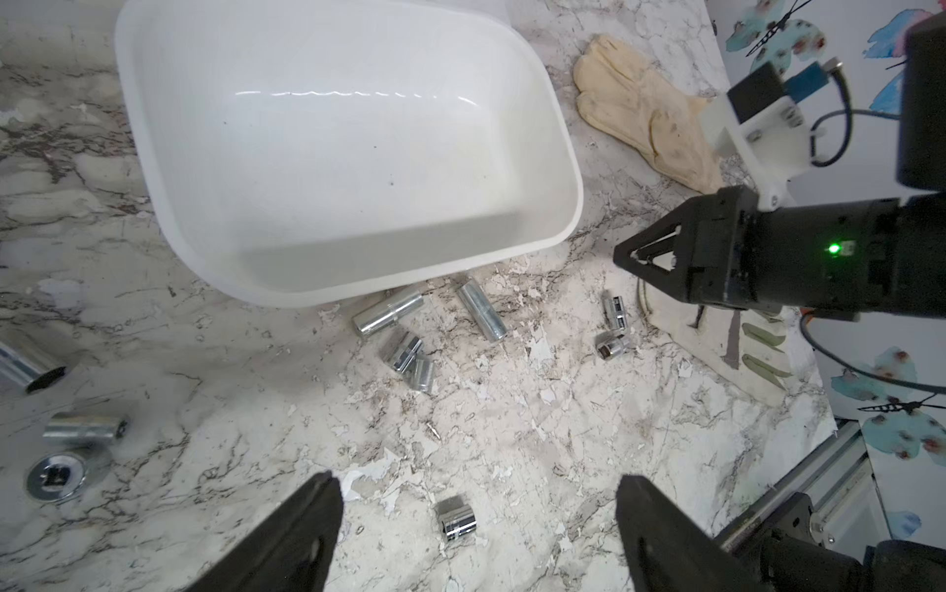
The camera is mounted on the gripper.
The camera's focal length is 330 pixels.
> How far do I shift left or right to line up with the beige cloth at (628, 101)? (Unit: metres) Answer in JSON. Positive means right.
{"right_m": 0.177}
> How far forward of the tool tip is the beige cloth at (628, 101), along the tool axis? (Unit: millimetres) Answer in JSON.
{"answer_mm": 378}
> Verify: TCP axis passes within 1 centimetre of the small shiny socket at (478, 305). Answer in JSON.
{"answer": false}
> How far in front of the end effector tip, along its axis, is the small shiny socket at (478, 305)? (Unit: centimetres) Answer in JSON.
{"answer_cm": 16.2}
